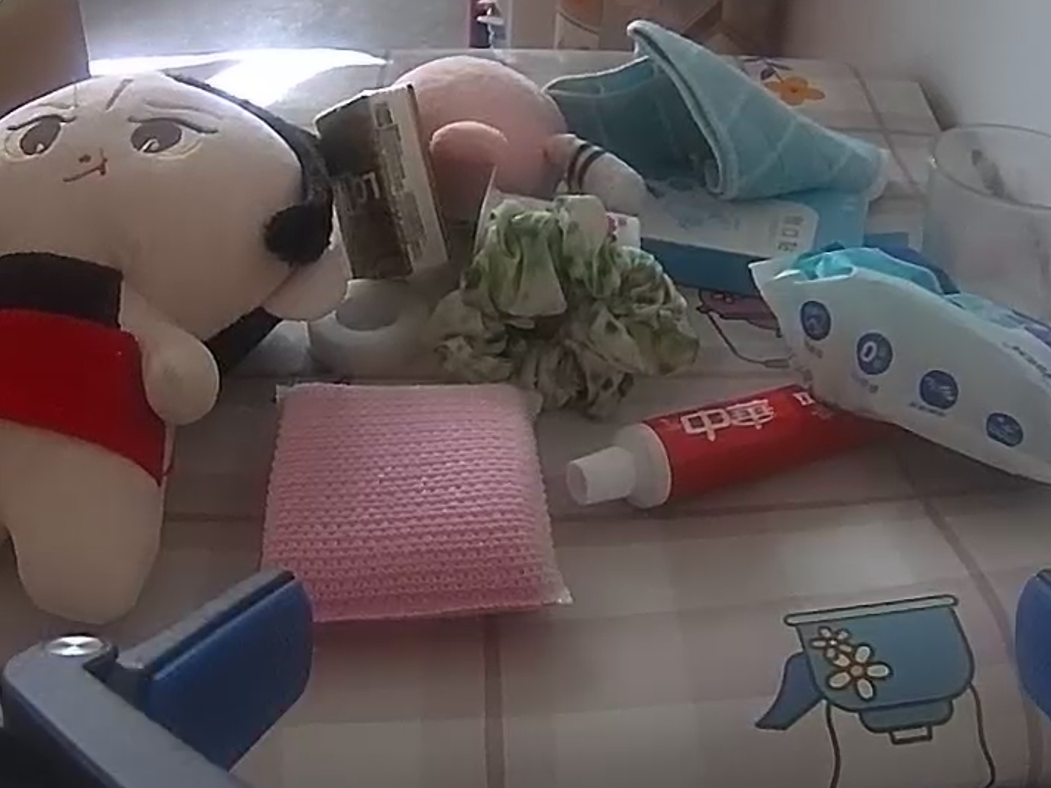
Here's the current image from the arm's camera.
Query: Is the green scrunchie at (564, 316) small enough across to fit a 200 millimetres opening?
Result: yep
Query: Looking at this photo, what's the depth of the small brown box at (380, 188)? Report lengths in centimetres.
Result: around 41.0 centimetres
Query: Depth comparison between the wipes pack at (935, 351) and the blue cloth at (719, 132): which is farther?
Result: the blue cloth
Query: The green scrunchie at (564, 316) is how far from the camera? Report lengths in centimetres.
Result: around 38.2 centimetres
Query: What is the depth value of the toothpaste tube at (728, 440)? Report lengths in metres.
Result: around 0.352 metres
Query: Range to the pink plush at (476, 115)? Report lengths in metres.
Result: around 0.436 metres
